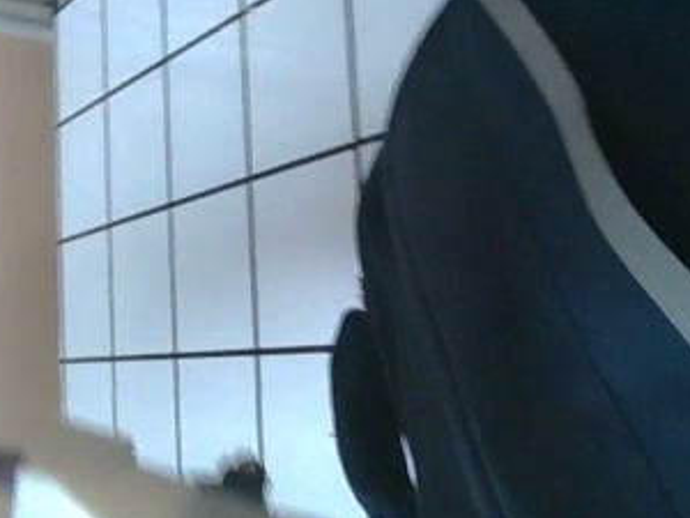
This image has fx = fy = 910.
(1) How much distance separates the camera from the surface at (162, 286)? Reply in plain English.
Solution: The distance from the camera to the surface at (162, 286) is 0.615 m.
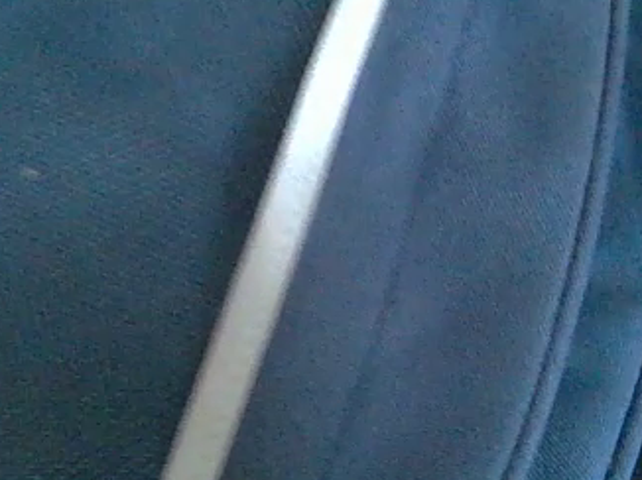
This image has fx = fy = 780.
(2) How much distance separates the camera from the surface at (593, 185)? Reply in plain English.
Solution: The distance from the camera to the surface at (593, 185) is 0.166 m.
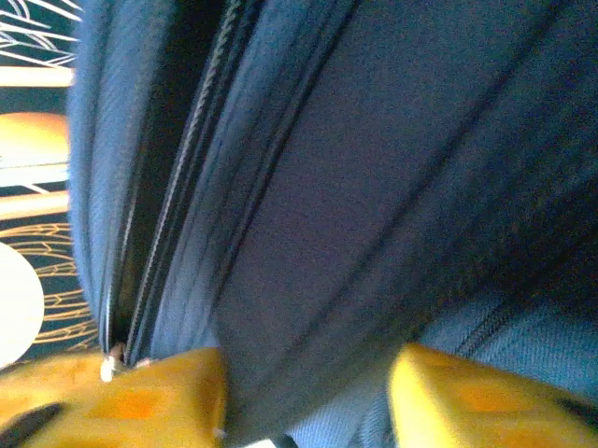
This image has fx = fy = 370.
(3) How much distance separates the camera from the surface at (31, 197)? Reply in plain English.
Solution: The distance from the camera to the surface at (31, 197) is 0.725 m.
